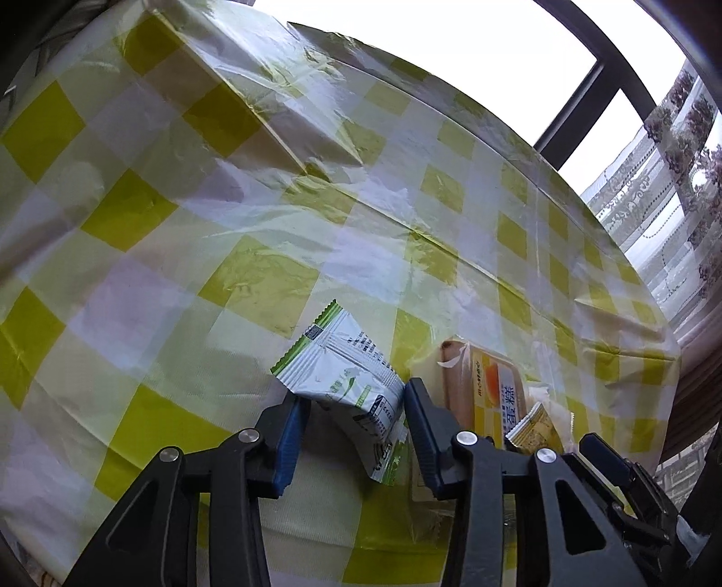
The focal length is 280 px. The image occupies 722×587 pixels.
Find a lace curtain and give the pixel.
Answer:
(667, 190)

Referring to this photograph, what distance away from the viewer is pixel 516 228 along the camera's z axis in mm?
319

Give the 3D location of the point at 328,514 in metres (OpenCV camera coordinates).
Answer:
(-0.012, 0.087, 0.097)

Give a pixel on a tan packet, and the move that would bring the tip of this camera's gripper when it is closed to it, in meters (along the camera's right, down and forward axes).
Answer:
[533, 425], offset (0.097, 0.027, -0.009)

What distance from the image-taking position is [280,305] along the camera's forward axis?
0.150 meters

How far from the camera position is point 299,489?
9.9cm

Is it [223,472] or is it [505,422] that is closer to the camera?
[223,472]

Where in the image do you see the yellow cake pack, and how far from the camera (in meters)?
(496, 388), 0.129 meters

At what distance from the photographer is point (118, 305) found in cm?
10.4

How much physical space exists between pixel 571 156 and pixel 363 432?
0.762 meters

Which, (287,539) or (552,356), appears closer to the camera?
(287,539)

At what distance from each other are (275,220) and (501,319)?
0.711ft

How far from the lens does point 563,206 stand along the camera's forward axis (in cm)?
37.6

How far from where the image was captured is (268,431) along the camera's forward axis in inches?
3.19

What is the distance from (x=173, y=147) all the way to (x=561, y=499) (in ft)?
0.908

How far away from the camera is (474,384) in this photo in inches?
4.79

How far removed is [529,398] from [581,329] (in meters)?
0.265

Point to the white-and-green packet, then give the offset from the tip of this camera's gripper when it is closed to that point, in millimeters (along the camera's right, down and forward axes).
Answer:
(342,370), offset (-5, -12, -22)

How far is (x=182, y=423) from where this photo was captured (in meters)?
0.094

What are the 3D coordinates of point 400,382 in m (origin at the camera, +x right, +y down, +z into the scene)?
(0.020, 0.031, 0.119)

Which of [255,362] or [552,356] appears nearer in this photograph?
[255,362]
